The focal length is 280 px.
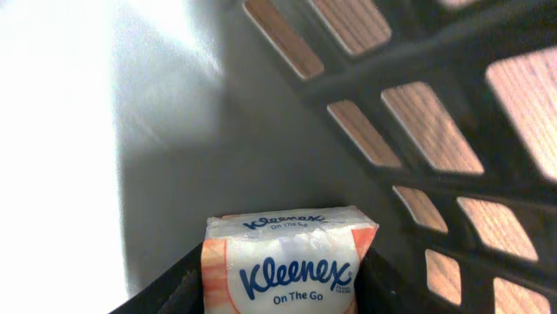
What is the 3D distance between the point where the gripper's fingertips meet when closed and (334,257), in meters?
0.02

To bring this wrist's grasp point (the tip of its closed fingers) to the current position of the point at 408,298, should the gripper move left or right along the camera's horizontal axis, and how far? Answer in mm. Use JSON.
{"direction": "right", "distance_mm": 28}

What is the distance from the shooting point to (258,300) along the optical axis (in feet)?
0.26

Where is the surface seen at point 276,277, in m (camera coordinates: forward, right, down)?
(0.080, -0.001, 0.034)

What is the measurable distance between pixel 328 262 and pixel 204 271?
3.5cm

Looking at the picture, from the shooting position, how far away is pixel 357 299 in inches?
3.42

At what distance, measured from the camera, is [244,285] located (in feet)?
0.26

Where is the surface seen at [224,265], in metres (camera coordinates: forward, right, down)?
(0.078, -0.016, 0.030)

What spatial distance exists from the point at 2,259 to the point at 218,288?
0.07 meters

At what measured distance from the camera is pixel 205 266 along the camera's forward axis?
78 mm

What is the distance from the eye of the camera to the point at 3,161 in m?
0.09

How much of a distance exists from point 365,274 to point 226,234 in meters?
0.04

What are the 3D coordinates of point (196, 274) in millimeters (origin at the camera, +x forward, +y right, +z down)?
(78, -23, 32)

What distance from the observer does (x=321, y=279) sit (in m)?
0.08

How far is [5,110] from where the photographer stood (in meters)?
0.09

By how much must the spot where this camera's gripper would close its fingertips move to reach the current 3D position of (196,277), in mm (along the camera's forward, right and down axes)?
(-18, -22, -1)

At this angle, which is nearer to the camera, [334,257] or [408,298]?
[408,298]

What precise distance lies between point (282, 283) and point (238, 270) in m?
0.01

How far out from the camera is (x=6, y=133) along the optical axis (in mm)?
86

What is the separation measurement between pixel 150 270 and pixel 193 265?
35 mm

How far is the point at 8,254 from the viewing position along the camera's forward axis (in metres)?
0.09

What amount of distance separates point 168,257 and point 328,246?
0.198 ft
